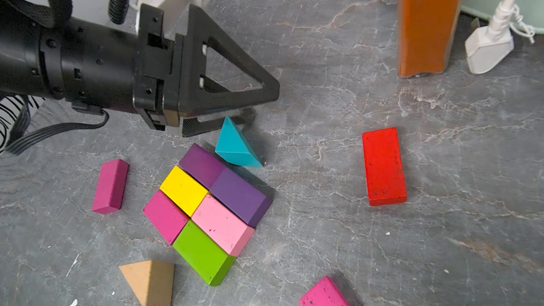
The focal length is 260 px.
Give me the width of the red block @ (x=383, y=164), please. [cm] Approx. 2.9 cm
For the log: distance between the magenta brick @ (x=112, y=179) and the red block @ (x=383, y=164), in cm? Approx. 31.5 cm
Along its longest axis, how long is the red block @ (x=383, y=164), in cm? Approx. 6.2 cm
